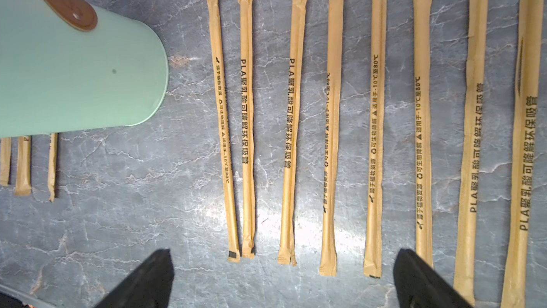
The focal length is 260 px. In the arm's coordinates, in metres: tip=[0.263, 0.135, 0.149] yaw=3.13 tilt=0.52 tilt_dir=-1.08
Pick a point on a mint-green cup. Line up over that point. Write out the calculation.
Mint-green cup: pixel (40, 65)
Where the gripper would land: (321, 180)
Offset right in the picture ≈ -0.158 m
Offset up in the picture ≈ 0.079 m
Picture right, in the arm's axes = (cos(yaw), sin(yaw)) = (cos(3.13), sin(3.13)) = (-1.000, 0.012)
Picture up, in the arm's axes = (-sin(yaw), cos(yaw)) = (-0.012, -1.000)
Move = offset right × picture right + offset up × picture up = -0.158 × (-1.000, 0.012) + 0.079 × (-0.012, -1.000) = (0.157, -0.081) m
Target = tip + move = (0.263, 0.135) + (0.157, -0.081) = (0.420, 0.054) m
Distance to move = √(0.157² + (-0.081)²) = 0.177 m
Lined up before moving (within 0.02 m)? 0.177 ≥ 0.02, so no
